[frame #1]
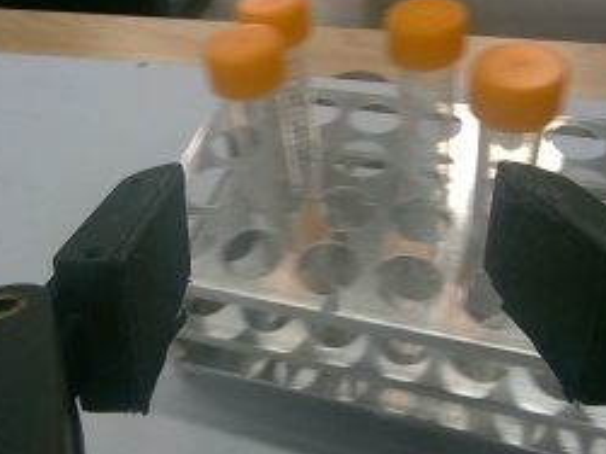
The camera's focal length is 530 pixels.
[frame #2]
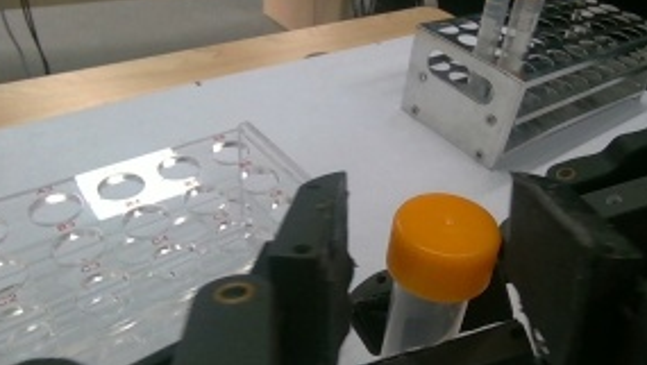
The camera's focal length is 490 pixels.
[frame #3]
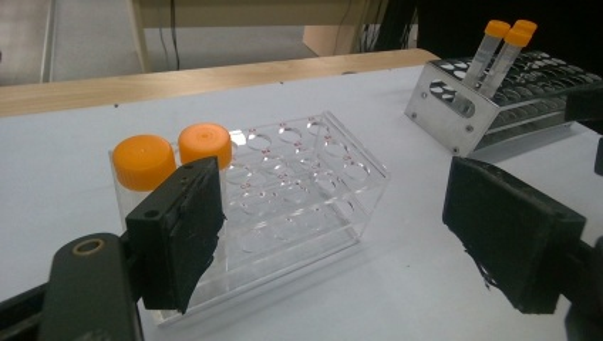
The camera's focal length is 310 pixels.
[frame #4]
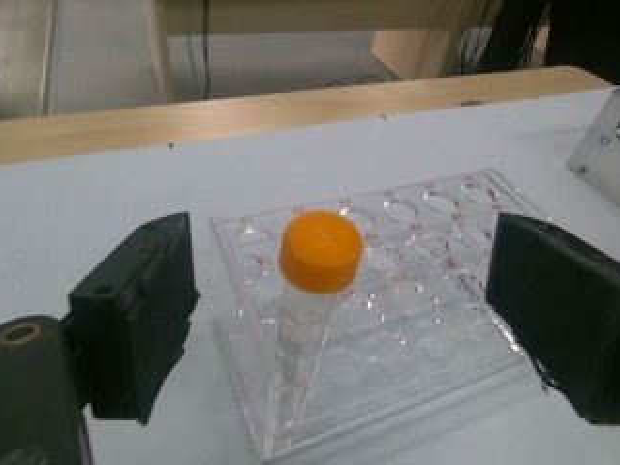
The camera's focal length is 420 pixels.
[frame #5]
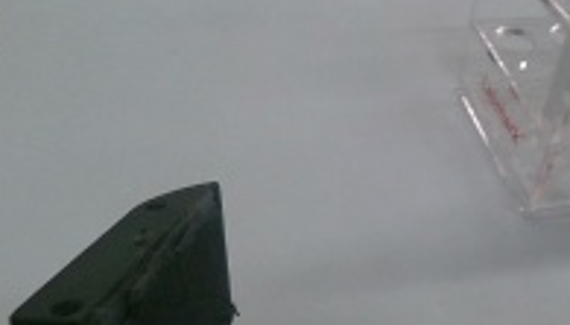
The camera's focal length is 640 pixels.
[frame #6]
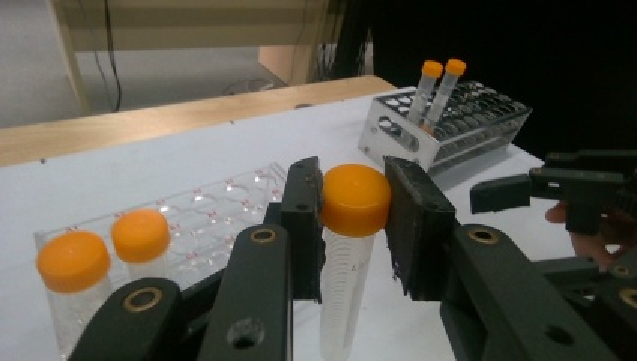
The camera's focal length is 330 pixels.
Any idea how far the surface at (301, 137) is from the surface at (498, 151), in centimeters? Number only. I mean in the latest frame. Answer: 31.5
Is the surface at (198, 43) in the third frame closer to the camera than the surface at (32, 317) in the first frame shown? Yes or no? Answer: No.
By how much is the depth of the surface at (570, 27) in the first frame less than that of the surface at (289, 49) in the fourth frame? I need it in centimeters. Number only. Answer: 62.9
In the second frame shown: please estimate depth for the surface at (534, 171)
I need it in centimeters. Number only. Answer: 35.9
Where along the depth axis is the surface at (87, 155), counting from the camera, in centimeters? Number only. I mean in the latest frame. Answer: 32.6
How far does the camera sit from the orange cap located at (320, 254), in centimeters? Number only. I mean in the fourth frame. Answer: 10.3
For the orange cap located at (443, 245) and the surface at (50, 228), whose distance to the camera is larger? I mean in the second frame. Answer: surface at (50, 228)
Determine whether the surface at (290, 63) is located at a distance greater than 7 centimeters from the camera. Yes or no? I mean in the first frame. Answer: Yes.
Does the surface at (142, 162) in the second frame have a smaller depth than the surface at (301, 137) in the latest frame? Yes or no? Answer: Yes.
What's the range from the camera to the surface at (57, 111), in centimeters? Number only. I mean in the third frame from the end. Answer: 157.5
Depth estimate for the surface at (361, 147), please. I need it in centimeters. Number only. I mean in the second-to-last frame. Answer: 24.3
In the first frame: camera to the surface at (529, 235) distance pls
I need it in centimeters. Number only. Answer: 9.0
